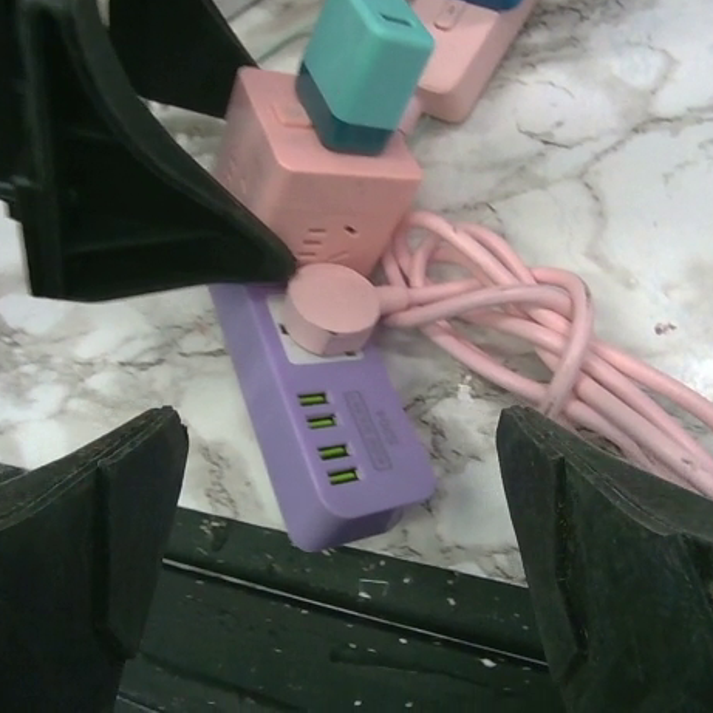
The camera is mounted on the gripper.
- quick one: x, y, z of the purple power strip from the camera in inches? axes x right, y up, z backward.
= -0.3, -1.5, -8.6
